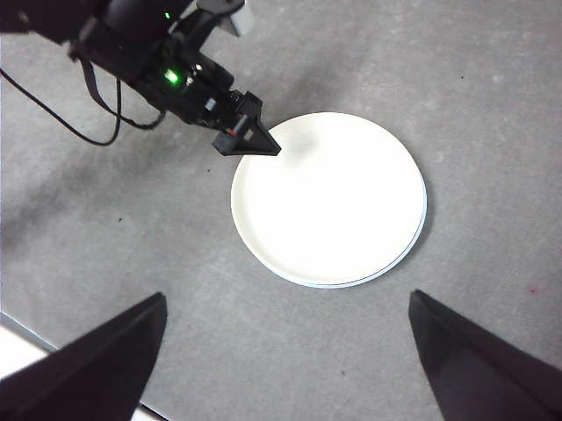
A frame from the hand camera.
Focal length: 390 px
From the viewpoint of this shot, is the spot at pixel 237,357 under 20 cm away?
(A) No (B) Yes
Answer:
A
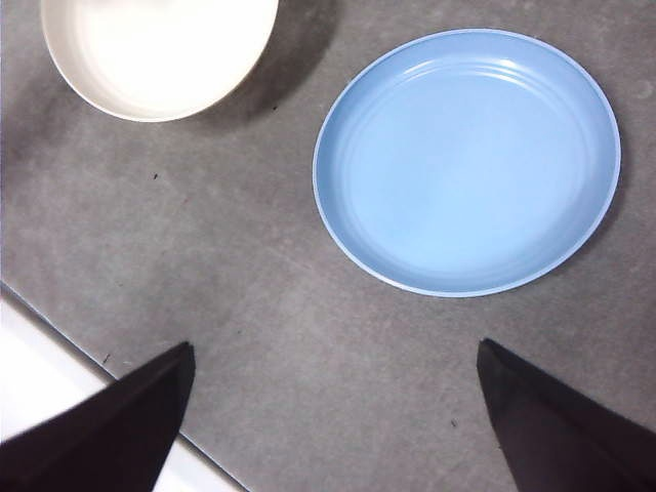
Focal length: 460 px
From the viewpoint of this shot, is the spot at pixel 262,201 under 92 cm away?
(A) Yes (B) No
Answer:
A
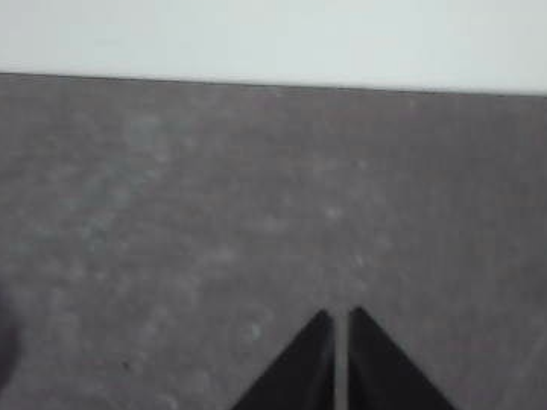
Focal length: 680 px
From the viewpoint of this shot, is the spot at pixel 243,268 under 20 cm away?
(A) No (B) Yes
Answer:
A
